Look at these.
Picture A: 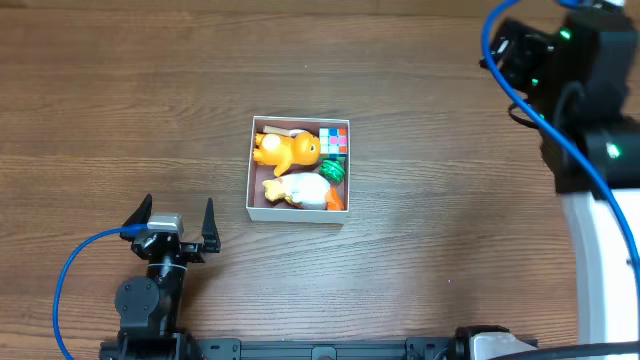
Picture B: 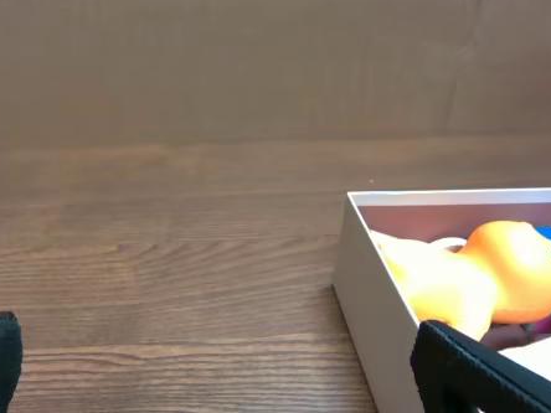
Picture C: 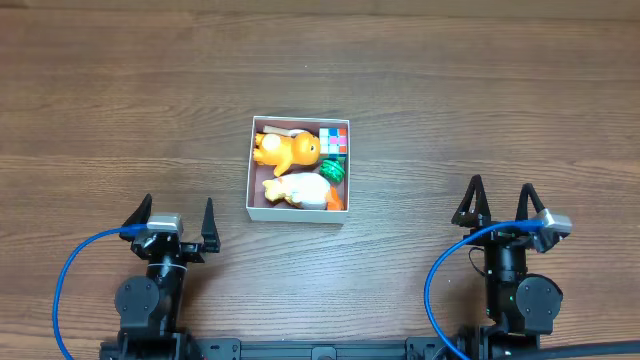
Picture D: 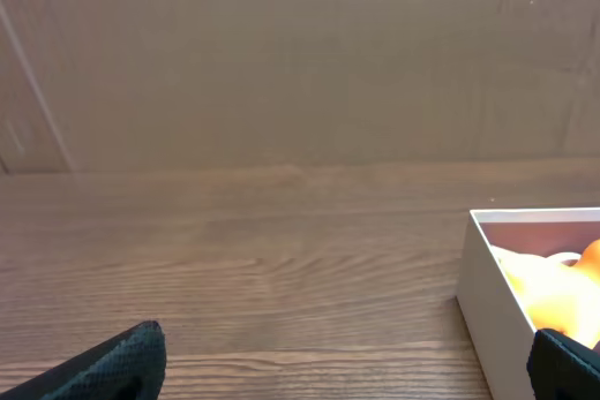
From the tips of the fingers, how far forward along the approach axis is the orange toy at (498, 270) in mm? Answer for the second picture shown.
137 mm
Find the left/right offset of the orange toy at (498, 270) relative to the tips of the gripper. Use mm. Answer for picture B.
179 mm to the right
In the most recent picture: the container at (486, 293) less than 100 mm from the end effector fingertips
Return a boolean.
false
